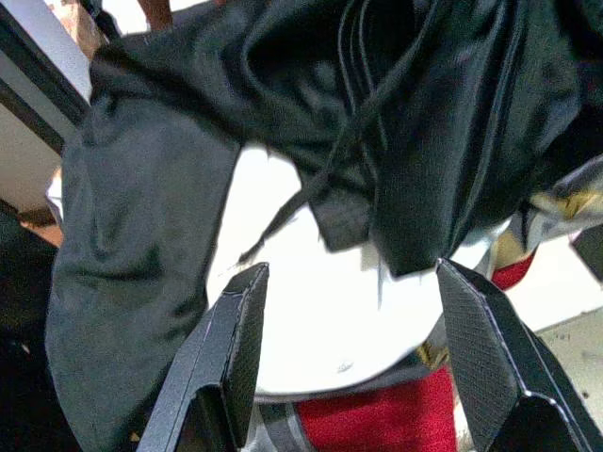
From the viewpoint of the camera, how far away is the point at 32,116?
31.38 inches

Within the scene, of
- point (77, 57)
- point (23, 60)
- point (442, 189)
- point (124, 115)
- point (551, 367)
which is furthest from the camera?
point (77, 57)

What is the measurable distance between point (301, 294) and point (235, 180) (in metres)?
0.07

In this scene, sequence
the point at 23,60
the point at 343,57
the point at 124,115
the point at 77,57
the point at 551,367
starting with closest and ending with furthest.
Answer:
the point at 551,367
the point at 343,57
the point at 124,115
the point at 23,60
the point at 77,57

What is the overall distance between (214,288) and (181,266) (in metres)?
0.02

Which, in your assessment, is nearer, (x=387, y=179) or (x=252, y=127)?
(x=387, y=179)

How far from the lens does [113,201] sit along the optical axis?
0.21 metres

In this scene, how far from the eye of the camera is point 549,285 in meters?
0.77

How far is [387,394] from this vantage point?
0.651ft

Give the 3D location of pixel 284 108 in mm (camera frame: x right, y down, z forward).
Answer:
(-10, -61, 197)

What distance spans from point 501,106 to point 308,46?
0.11m

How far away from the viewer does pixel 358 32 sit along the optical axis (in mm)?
179

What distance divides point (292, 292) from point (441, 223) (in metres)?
0.09

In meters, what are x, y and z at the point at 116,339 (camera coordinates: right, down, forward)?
(-0.103, 0.061, 0.212)

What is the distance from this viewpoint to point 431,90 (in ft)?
0.46

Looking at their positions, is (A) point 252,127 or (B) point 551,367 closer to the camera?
(B) point 551,367

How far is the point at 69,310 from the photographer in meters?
0.22

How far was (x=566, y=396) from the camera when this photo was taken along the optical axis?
65 mm

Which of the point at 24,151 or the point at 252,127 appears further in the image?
the point at 24,151

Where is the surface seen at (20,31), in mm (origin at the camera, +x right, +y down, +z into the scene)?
(-600, -418, 814)

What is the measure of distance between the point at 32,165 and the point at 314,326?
0.95 m

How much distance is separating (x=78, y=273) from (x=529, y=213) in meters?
0.26

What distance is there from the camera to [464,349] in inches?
3.65
